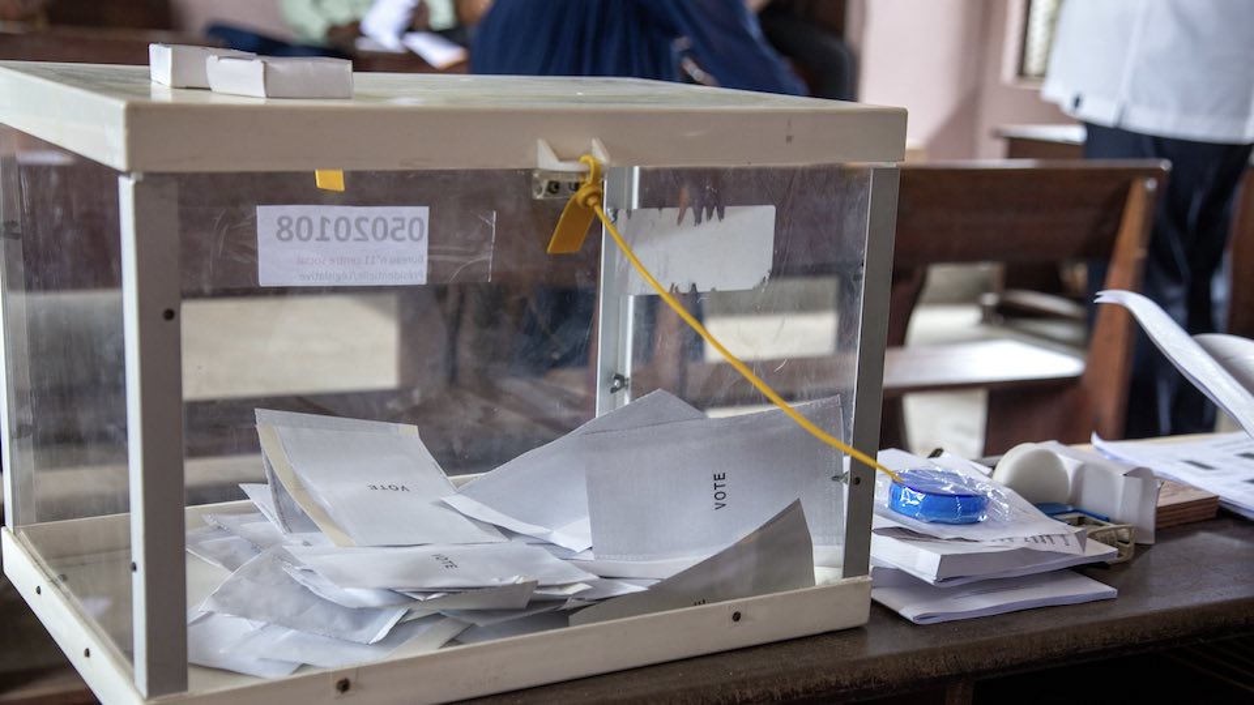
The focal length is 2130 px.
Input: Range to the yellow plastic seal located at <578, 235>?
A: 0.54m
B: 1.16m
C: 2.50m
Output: B
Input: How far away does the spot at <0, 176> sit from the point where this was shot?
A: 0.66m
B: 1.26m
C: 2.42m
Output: B
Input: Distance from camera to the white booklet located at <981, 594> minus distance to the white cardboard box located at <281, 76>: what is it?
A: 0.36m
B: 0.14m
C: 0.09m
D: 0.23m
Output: D
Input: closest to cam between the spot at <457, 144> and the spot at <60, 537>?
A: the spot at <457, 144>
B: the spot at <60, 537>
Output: A
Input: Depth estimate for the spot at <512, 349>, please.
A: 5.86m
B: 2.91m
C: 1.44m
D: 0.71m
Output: C
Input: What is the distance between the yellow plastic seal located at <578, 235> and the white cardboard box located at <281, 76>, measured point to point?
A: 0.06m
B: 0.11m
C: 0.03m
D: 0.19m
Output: D
